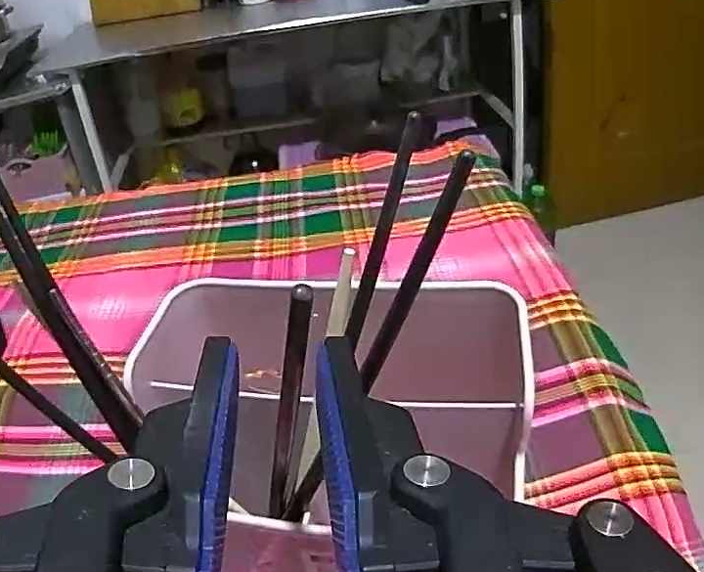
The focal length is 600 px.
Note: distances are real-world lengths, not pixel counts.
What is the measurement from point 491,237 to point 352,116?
109.3 cm

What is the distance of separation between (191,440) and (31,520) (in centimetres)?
2.9

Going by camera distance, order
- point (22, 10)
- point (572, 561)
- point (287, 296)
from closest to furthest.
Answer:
point (572, 561), point (287, 296), point (22, 10)

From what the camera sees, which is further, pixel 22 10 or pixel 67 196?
pixel 22 10

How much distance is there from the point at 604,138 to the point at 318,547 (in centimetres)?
160.0

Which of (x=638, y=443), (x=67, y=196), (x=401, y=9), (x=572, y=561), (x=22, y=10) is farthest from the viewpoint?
(x=22, y=10)

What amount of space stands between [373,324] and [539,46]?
54.88 inches

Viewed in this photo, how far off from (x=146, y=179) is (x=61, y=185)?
1.118ft

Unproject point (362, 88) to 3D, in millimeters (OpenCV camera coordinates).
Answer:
(34, -526, 1559)

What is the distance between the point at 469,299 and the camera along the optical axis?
0.793 feet

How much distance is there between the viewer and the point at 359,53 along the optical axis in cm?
156.2

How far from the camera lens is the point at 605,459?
0.31m

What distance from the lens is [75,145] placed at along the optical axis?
1226 mm

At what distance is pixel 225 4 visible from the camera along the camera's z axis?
1420 millimetres

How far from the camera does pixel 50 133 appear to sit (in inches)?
48.76

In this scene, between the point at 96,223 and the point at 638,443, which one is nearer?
the point at 638,443

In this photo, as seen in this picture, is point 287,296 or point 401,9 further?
point 401,9

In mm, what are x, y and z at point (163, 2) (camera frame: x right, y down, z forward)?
(-486, -743, 1405)

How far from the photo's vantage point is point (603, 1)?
4.295 feet

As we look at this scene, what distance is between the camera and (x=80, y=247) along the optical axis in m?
0.56

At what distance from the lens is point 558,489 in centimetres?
30.0

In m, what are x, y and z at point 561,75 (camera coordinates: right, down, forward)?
(0.549, -0.514, 1.408)

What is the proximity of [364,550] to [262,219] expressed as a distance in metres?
0.51
